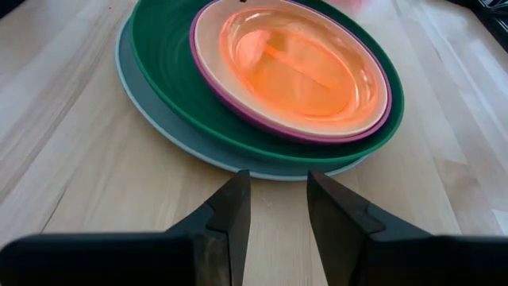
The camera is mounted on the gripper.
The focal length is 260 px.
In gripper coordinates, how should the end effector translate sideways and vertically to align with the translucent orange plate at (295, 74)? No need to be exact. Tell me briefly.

The gripper should go 28 millimeters right and 32 millimeters up.

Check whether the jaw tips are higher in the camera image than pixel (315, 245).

Yes.

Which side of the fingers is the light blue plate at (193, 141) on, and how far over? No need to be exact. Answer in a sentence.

Lining my fingers up with the light blue plate at (193, 141) takes a sideways move of 51 millimeters left.

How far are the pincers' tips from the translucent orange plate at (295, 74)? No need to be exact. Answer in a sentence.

The Euclidean distance from the gripper fingertips to the translucent orange plate at (295, 74) is 153 millimeters.

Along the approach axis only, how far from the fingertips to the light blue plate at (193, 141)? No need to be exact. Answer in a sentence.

Measured along the approach axis, the fingertips are short of the light blue plate at (193, 141) by 64 millimeters.

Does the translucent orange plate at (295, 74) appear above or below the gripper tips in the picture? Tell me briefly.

In the picture, the translucent orange plate at (295, 74) is above the gripper tips.

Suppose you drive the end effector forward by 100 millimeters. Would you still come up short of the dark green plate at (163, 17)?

yes

